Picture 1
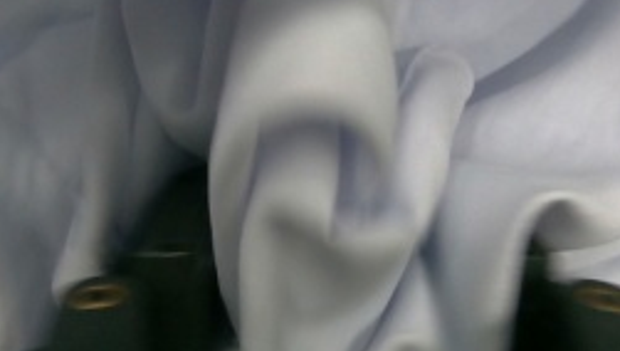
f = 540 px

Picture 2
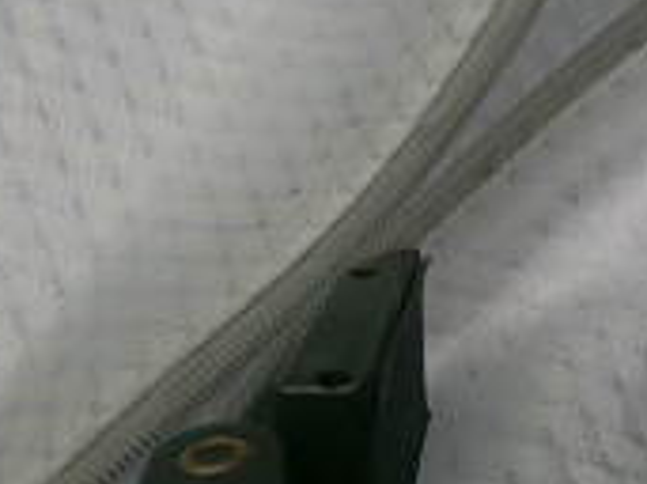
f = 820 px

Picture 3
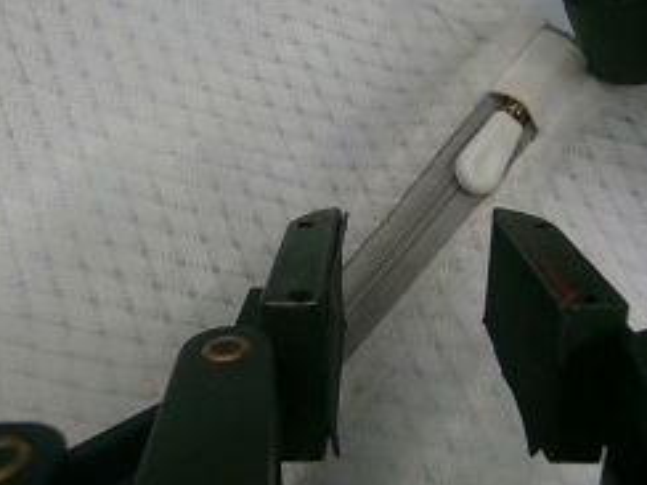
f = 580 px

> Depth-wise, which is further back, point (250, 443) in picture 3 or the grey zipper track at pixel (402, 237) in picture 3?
the grey zipper track at pixel (402, 237) in picture 3
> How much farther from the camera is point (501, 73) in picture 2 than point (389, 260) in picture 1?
4.4 centimetres
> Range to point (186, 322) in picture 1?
approx. 7.7 centimetres
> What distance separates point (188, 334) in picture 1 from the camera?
approx. 7.7 centimetres
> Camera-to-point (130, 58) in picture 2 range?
approx. 14.5 centimetres
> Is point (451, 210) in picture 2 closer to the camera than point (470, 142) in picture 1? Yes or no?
no
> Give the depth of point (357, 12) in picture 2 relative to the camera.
approx. 14.3 centimetres
